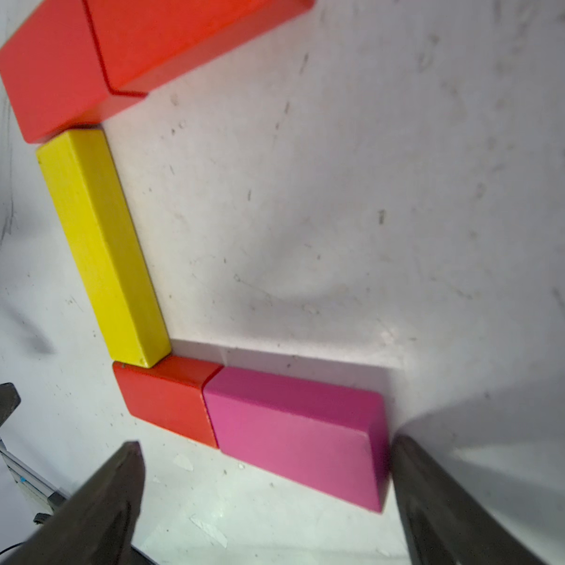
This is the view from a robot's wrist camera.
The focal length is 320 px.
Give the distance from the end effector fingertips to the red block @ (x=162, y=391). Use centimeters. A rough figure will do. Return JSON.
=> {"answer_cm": 6}
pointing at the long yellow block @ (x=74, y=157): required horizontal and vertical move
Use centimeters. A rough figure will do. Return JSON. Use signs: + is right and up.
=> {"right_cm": -7, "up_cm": 7}
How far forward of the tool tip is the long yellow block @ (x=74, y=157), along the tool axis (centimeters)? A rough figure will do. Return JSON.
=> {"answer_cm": 5}
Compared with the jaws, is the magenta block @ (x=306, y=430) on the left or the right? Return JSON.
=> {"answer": "right"}
